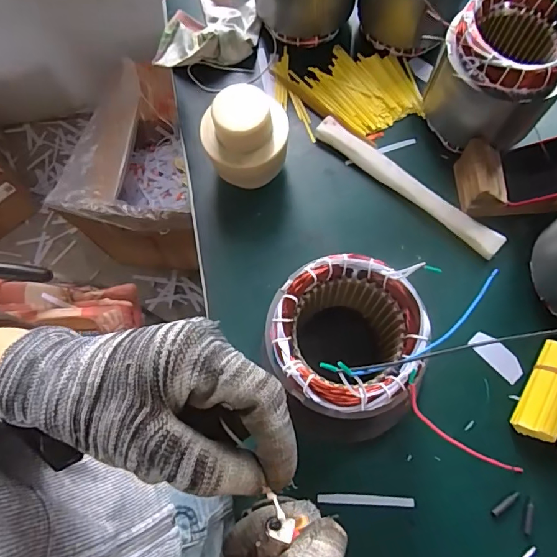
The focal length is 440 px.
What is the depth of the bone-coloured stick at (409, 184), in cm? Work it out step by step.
Edges: (318, 126), (498, 251)
True span ≈ 31.0 cm
Span in the image = √((498 − 318)² + (251 − 126)²) = 219 px
Distance = focal length × true span / span in the image = 440 × 31.0 / 219 = 62.3 cm
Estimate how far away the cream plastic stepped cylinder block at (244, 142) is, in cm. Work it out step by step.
Edges: (244, 83), (244, 189)
True span ≈ 13.8 cm
Span in the image = 189 − 83 = 106 px
Distance = focal length × true span / span in the image = 440 × 13.8 / 106 = 57.3 cm
